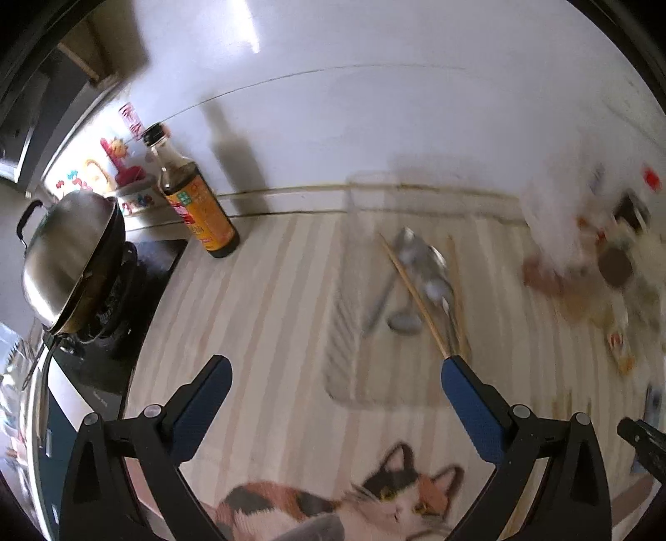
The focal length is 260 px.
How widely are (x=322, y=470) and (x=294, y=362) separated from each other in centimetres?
13.0

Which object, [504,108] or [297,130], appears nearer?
[504,108]

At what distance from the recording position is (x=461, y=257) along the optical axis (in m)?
0.32

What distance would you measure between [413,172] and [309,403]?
1.086 ft

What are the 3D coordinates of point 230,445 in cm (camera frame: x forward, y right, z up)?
(23.5, -12.2, -19.2)

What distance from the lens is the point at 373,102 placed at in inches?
9.89

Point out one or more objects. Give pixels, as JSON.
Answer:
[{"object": "clear tray", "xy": [344, 332]}]

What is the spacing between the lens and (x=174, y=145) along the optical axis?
1.073ft

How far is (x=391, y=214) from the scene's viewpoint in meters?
0.37

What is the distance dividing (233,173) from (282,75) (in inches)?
7.78

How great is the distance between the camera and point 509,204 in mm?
318

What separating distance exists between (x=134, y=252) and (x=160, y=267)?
7.4 cm

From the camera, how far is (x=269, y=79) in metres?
0.23

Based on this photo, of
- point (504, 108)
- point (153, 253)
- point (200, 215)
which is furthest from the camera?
point (153, 253)

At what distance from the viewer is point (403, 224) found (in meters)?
0.36

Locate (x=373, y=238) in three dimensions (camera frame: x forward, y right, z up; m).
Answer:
(0.358, 0.053, 0.060)

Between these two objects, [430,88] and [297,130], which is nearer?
[430,88]

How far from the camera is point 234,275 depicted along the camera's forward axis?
365 mm
